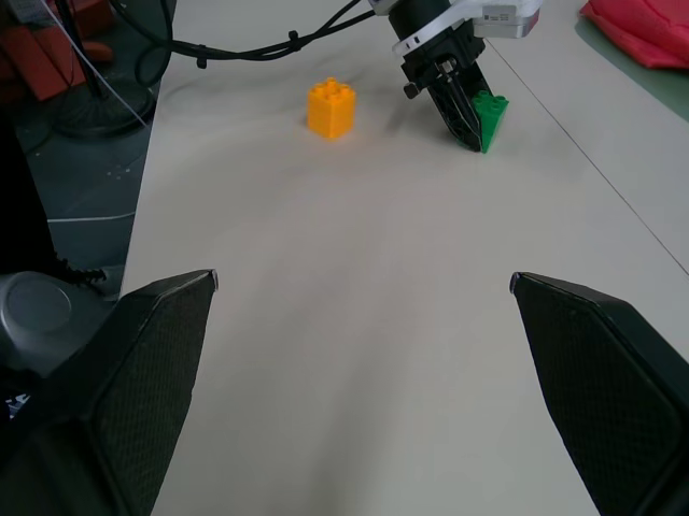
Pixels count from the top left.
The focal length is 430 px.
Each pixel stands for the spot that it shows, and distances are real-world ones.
<question>Between pixel (x=441, y=428) and pixel (x=170, y=392), what's the distance?</question>
<answer>A string stretched from pixel (x=441, y=428) to pixel (x=170, y=392) would measure 17.7 cm.</answer>
<question>what is distance of pixel (x=370, y=464) to the camera</question>
<answer>Pixel (x=370, y=464) has a depth from the camera of 20.4 cm.</answer>
<question>Please report the distance between the lens and pixel (x=172, y=405).</question>
<answer>The distance between the camera and pixel (x=172, y=405) comes out to 7.5 cm.</answer>
<question>Now find how far pixel (x=631, y=201) is from pixel (x=370, y=464).</question>
<answer>Taking depth into account, pixel (x=370, y=464) and pixel (x=631, y=201) are 30.4 cm apart.</answer>
<question>When you look at this photo, can you tell me which of the two, pixel (x=631, y=201) or pixel (x=135, y=346), is positioned farther away from the camera that took it?</question>
<answer>Comparing pixel (x=135, y=346) and pixel (x=631, y=201), the more distant object is pixel (x=631, y=201).</answer>
